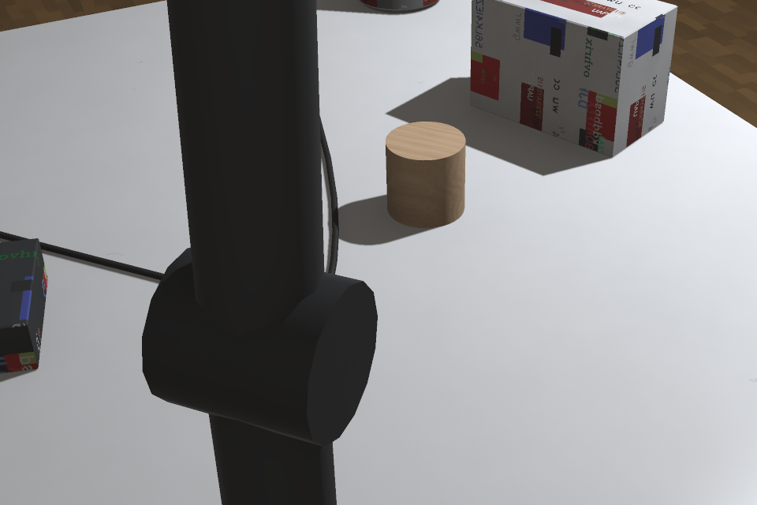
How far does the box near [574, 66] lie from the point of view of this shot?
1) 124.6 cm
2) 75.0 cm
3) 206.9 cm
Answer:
2
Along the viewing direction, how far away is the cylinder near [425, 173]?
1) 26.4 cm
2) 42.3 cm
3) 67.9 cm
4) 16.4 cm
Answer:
3
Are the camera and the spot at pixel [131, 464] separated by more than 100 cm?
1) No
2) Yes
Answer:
1
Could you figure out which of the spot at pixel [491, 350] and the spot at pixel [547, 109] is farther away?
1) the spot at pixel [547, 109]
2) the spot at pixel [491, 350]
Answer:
1
